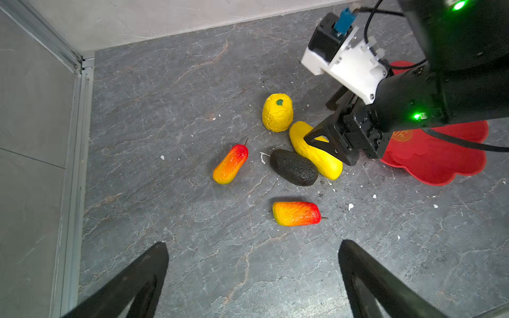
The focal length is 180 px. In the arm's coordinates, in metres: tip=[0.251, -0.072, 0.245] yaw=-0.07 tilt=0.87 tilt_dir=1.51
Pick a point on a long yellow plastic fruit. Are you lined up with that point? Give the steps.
Long yellow plastic fruit: pixel (328, 165)
Spot straight below the gripper: (254, 240)
Gap right in the image ≈ 0.134 m
Gap up in the image ≈ 0.116 m
Image right, in the arm's axes = (cos(yaw), sin(yaw)) = (cos(-0.07), sin(-0.07)) = (0.998, -0.070)
Image up, in the arm's axes = (-sin(yaw), cos(yaw)) = (0.070, 0.998)
Move = gap right · image right + gap up · image up = 0.134 · (0.998, -0.070) + 0.116 · (0.070, 0.998) = (0.142, 0.106) m
Goal = tip + move = (0.251, -0.072) + (0.142, 0.106) = (0.393, 0.034) m
Length of the move = √(0.142² + 0.106²) = 0.177 m
Lined up (within 0.02 m)? 0.177 ≥ 0.02, so no
